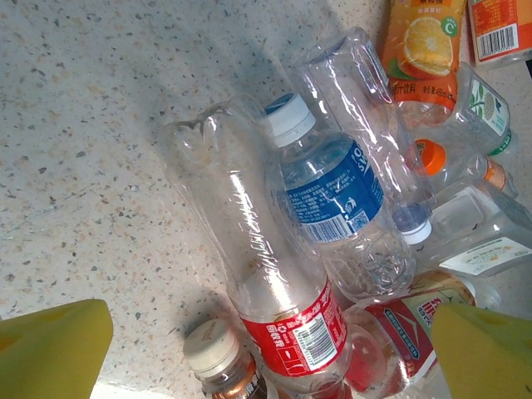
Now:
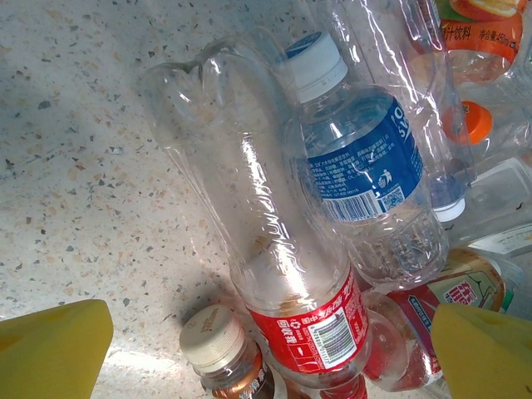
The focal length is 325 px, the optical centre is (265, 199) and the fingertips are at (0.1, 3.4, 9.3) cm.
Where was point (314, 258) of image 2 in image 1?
[294, 270]
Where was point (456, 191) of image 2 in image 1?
[422, 216]
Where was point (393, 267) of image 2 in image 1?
[367, 282]
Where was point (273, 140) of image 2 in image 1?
[257, 176]
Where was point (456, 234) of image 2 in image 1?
[426, 254]
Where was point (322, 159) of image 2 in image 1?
[298, 190]
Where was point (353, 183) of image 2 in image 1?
[325, 209]
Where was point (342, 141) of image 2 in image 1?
[316, 176]
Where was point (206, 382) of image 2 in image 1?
[206, 387]
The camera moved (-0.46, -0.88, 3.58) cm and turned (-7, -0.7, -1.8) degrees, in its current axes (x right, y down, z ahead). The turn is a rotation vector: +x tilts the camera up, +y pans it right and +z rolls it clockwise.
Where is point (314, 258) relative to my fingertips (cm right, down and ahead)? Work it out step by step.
In image 1: (294, 270)
Lens distortion: small
With the camera's turn undone = (294, 270) rotated by (7, 0.7, 1.8) degrees = (296, 230)
Disparity in y = 230 - 258 = -28 px
Pixels from centre = 230 - 199 = 31 px
Depth = (focal length * move down - pixels from centre * move ahead) / disparity = (325 * (-0.88) - 31 * 3.58) / (-28) = (-286 - 110.98) / (-28) = -396.98 / (-28) = 14.2 cm
Right of the camera = (x - centre x) * depth / focal length = (314 - 265) * 14.2 / 325 = 2.1 cm
Down from the camera = (y - centre y) * depth / focal length = (258 - 199) * 14.2 / 325 = 2.6 cm
Offset = (right, down, depth) - fingertips = (2.1, 2.6, 14.2) - (0.1, 3.4, 9.3) = (2.0, -0.8, 4.9) cm
Would the fingertips close on that exact spot? no
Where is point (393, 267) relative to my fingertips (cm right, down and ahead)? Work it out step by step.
In image 1: (367, 282)
Lens distortion: small
With the camera's turn undone = (367, 282) rotated by (7, 0.7, 1.8) degrees = (367, 244)
Disparity in x = 367 - 393 = -26 px
Pixels from centre = 367 - 265 = 102 px
Depth = (focal length * move right - pixels from centre * move ahead) / disparity = (325 * (-0.46) - 102 * 3.58) / (-26) = (-149.5 - 365.16) / (-26) = -514.66 / (-26) = 19.8 cm
Right of the camera = (x - centre x) * depth / focal length = (393 - 265) * 19.8 / 325 = 7.8 cm
Down from the camera = (y - centre y) * depth / focal length = (267 - 199) * 19.8 / 325 = 4.1 cm
Offset = (right, down, depth) - fingertips = (7.8, 4.1, 19.8) - (0.1, 3.4, 9.3) = (7.7, 0.7, 10.5) cm
Would the fingertips close on that exact spot? no
